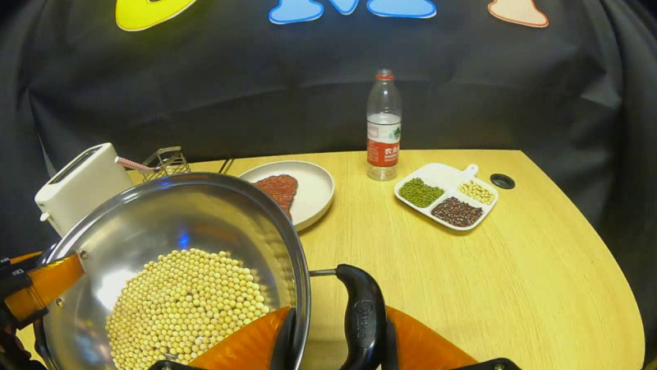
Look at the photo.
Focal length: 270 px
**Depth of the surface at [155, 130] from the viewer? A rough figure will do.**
59 cm

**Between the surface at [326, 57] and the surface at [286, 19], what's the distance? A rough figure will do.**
13 cm

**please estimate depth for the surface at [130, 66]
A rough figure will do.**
47 cm

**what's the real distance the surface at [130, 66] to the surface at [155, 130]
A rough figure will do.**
22 cm

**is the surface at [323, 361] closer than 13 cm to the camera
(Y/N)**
N

